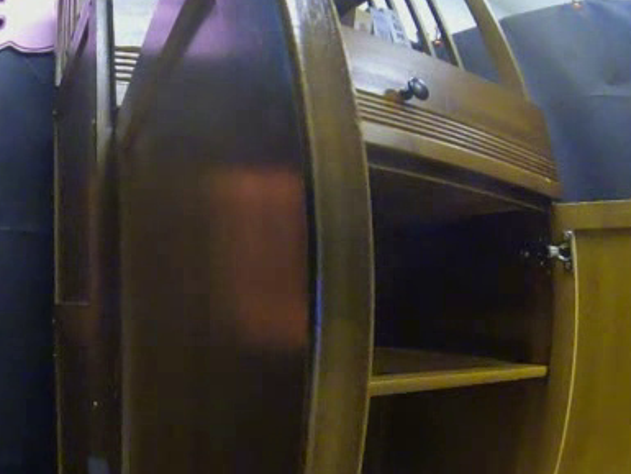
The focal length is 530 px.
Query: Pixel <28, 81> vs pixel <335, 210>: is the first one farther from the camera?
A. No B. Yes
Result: B
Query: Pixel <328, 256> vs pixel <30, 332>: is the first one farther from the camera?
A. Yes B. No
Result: B
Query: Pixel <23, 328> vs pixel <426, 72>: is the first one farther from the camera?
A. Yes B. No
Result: A
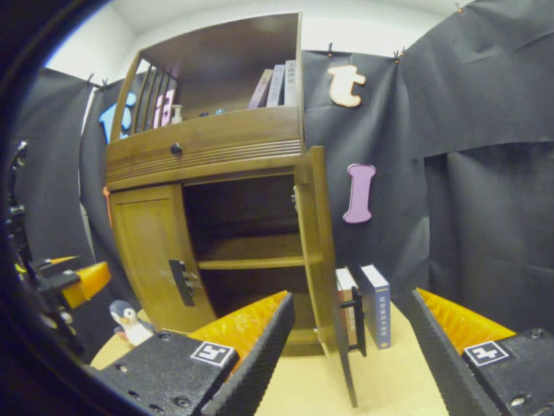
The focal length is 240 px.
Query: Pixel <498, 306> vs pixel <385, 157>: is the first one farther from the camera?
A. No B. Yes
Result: A
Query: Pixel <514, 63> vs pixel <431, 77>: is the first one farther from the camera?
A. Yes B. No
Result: B
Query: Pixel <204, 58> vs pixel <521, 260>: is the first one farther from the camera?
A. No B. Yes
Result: B
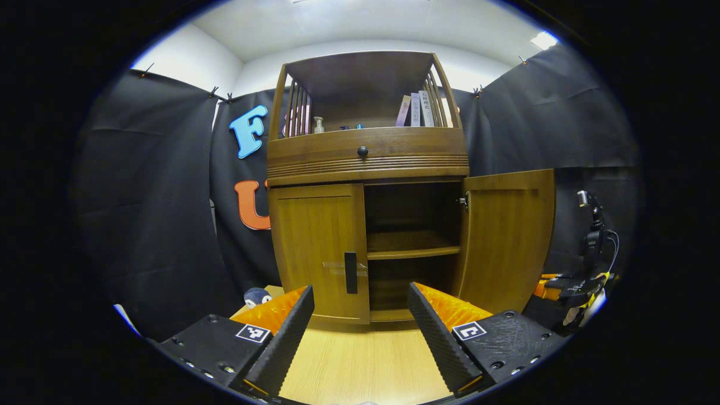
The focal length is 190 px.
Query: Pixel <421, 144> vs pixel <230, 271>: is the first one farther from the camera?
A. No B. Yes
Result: A
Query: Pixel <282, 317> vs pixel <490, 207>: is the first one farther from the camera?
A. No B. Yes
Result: A
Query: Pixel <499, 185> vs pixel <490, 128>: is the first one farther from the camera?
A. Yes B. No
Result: B
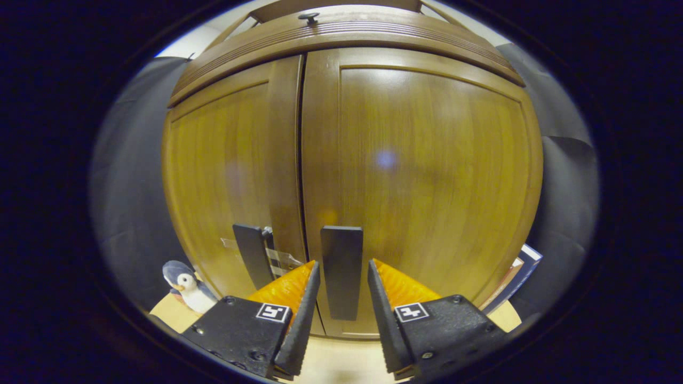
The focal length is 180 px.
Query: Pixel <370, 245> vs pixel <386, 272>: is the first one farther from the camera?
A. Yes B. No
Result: A
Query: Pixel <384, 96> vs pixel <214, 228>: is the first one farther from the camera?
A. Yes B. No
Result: B
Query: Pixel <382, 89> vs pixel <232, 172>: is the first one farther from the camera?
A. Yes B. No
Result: B
